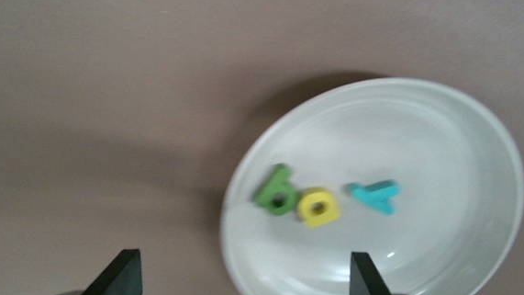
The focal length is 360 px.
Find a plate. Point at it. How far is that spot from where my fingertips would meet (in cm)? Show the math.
Where the fingertips would meet: pixel (248, 259), depth ≈ 16.4 cm
Plate: pixel (453, 184), depth ≈ 24.5 cm
Ahead = object depth − fingertip depth = 24.5 − 16.4 = 8.1 cm
Right of the fingertips ≈ 13.7 cm
Down from the fingertips ≈ -2.2 cm
Total distance = √(ahead² + right² + down²) = √(8.1² + 13.7² + (-2.2)²) = 16.1 cm
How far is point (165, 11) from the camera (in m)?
0.203
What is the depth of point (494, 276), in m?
0.284
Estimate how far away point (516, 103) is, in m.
0.237
